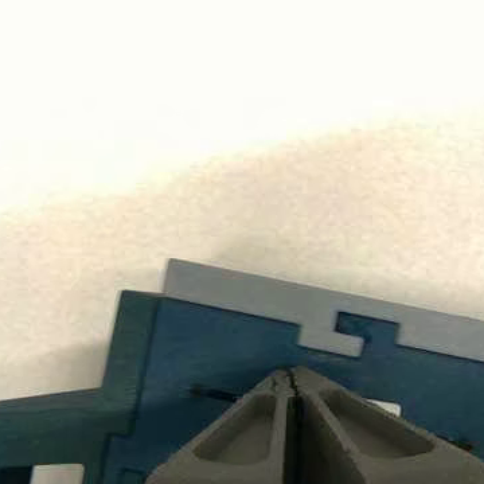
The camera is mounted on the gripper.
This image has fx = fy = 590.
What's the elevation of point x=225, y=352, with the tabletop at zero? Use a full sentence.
Relative to the tabletop, the height of point x=225, y=352 is 3.4 in.

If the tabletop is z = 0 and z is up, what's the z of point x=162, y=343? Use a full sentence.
Measured up from the tabletop, point x=162, y=343 is at 3.4 in.

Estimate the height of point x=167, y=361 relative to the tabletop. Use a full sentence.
Relative to the tabletop, the height of point x=167, y=361 is 3.4 in.

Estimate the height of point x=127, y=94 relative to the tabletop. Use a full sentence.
Relative to the tabletop, the height of point x=127, y=94 is 0.0 in.

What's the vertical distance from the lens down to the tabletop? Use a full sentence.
The camera is 9.3 in above the tabletop.

